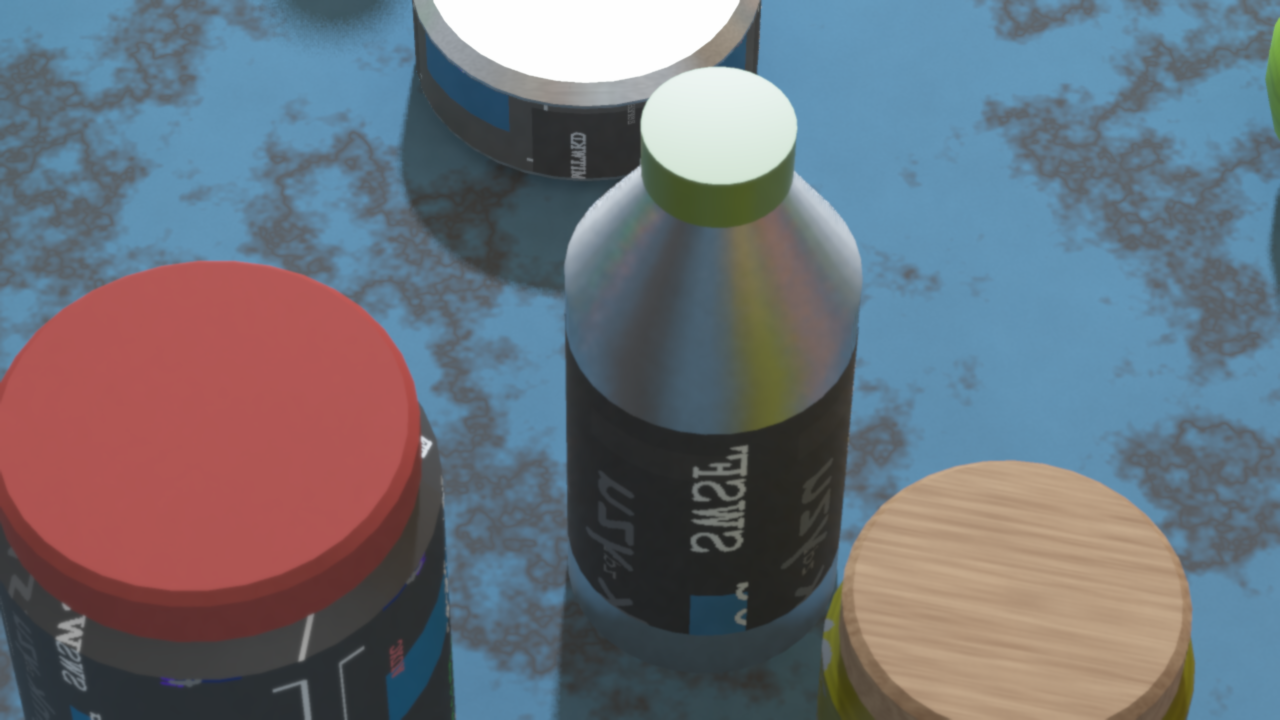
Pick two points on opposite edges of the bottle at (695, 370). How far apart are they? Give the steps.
Real size ~ 5.9 cm
Edge pixels: (565, 370), (854, 370)
Size in pixels = 854 - 565 = 289 px
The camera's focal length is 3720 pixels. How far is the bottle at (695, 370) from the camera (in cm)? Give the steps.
Depth = focal length * real size / size in pixels = 3720 * 5.9 / 289 = 75.9 cm
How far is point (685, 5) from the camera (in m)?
0.888
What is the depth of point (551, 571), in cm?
83.0
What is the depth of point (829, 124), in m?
0.912
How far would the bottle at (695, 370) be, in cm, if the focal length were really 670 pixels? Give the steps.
Depth = focal length * real size / size in pixels = 670 * 5.9 / 289 = 13.7 cm
